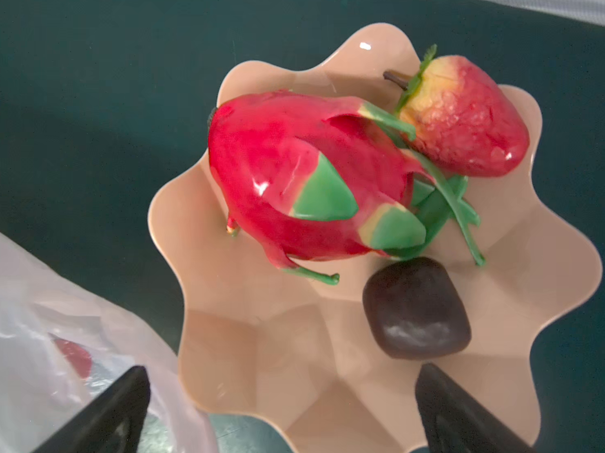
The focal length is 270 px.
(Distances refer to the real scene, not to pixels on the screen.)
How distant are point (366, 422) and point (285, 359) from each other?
0.201 ft

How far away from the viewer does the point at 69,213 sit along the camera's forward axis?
219 mm

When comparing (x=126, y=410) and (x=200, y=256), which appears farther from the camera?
(x=200, y=256)

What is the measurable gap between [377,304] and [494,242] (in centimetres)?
9.3

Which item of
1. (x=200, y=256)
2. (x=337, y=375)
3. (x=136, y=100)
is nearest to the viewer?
(x=200, y=256)

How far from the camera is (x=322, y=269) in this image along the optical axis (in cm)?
21.7

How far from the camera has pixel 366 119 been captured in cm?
14.1

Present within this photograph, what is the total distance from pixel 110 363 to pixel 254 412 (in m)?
0.127

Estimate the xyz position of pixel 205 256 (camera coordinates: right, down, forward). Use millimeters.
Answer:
(-64, 18, 174)

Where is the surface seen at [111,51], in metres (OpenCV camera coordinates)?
(-0.179, -0.154, 0.240)

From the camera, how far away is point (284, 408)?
170mm

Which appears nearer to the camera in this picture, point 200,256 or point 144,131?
point 200,256

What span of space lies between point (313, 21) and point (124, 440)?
30.3 cm

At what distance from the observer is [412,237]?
15.0cm

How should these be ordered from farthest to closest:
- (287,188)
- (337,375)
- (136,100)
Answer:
(136,100) > (337,375) > (287,188)

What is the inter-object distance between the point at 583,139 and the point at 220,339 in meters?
0.329

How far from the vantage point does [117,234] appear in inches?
8.66

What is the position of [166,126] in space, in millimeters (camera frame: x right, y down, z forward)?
(-122, -84, 234)

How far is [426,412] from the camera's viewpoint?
91 millimetres

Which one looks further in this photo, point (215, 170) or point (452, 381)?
point (215, 170)

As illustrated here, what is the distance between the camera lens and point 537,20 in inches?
10.47

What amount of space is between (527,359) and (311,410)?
132 millimetres

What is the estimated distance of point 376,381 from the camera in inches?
7.87
